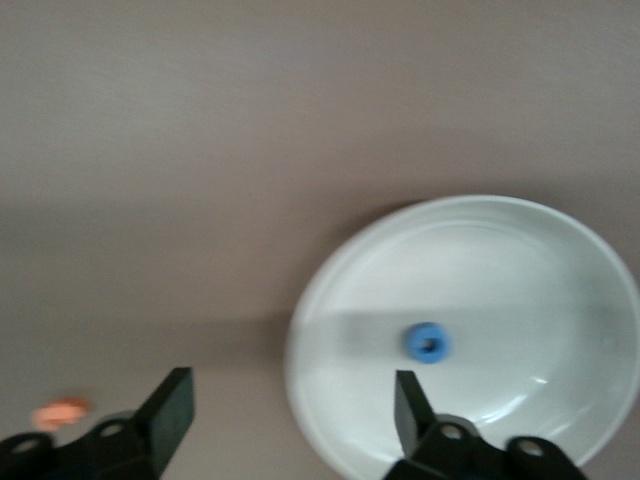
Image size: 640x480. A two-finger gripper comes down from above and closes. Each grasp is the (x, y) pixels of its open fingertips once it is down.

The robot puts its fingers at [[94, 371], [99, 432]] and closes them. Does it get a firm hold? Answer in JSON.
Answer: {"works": false, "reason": "misses"}

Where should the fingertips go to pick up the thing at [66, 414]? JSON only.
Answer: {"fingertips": [[56, 446], [67, 374]]}

